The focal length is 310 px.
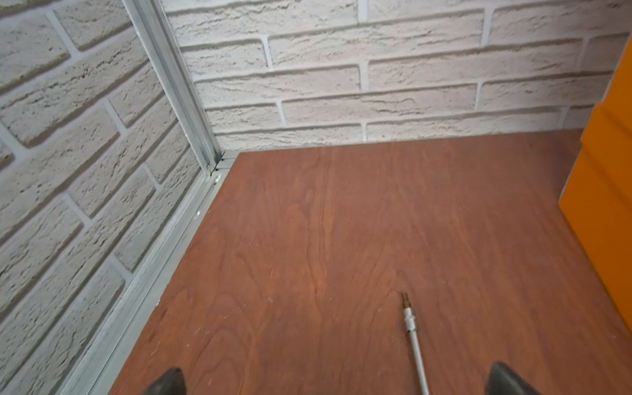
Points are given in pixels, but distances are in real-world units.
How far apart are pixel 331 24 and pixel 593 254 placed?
1.352 ft

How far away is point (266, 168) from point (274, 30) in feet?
0.637

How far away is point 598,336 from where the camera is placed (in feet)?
0.755

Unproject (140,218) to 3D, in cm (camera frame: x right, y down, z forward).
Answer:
(-24.2, 2.7, 44.6)

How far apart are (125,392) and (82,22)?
0.371 metres

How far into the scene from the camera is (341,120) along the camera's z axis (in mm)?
528

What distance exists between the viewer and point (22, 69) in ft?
1.025

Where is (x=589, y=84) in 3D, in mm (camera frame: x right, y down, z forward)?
(401, -155, 417)

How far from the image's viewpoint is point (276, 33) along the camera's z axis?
463mm

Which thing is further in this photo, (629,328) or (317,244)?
(317,244)

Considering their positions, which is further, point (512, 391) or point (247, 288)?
point (247, 288)

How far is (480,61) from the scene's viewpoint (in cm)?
43.4

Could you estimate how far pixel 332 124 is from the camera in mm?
534

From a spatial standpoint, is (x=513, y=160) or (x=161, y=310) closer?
(x=161, y=310)

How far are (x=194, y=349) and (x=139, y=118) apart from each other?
308 mm

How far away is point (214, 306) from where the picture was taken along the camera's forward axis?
0.333m

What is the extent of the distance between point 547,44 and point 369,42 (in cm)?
24.9

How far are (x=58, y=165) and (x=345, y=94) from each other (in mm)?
376

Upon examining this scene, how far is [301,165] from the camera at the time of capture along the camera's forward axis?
49.2cm

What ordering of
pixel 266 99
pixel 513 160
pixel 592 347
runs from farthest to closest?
pixel 266 99 > pixel 513 160 > pixel 592 347

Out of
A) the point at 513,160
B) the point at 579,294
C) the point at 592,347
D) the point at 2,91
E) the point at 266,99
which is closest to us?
the point at 592,347

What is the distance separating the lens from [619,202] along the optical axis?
0.772ft

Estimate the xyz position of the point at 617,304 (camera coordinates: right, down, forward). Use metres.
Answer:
(0.260, 0.086, 0.240)
